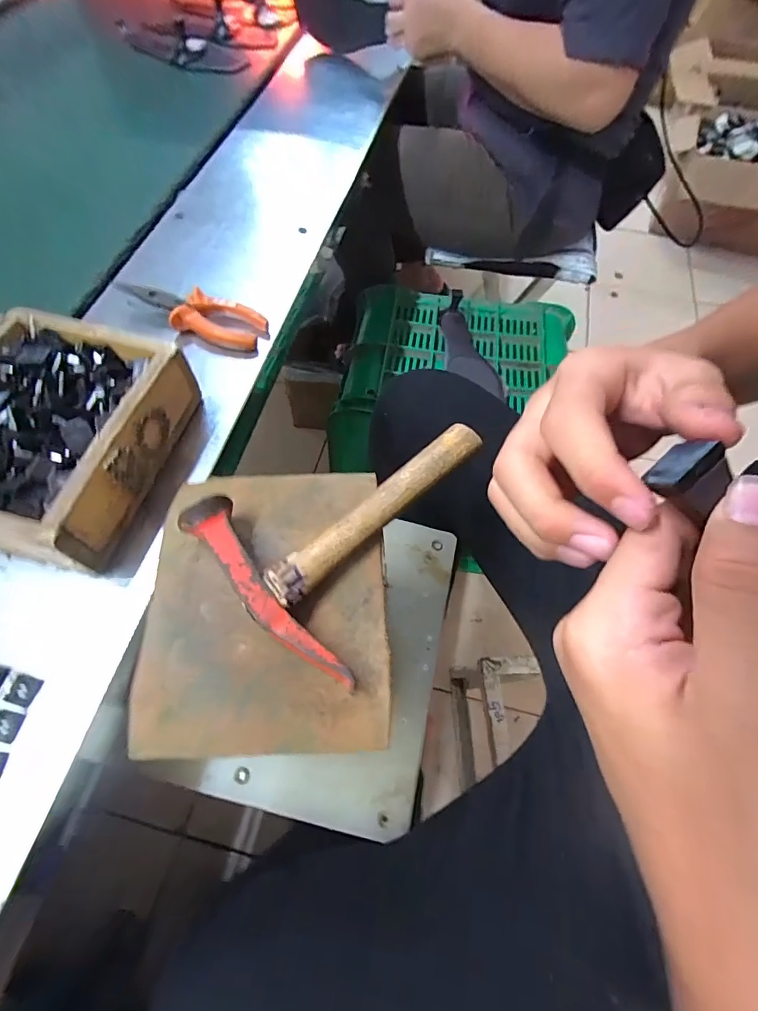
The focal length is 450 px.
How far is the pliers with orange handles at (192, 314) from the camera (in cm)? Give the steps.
Edge pixels: (118, 283), (268, 338)
Physical size ≈ 15.7 cm
Size in pixels = √((268 − 118)² + (338 − 283)²) = 160 px
Distance = focal length × physical size ÷ size in pixels = 450 × 15.7 ÷ 160 = 44.2 cm
